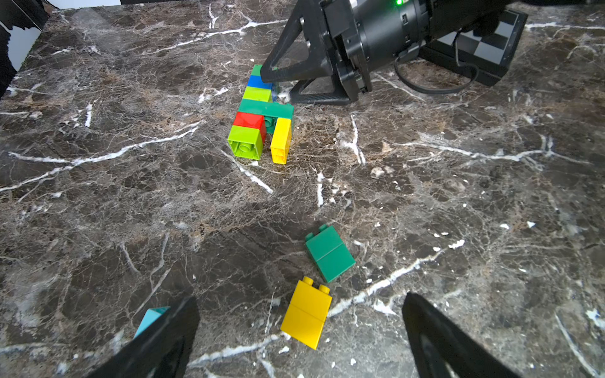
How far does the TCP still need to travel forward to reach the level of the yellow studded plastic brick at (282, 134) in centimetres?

16.8 cm

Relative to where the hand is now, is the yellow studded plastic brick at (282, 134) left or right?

Left

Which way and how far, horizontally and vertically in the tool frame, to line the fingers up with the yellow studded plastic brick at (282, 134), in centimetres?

Left 1.6 cm, up 2.8 cm

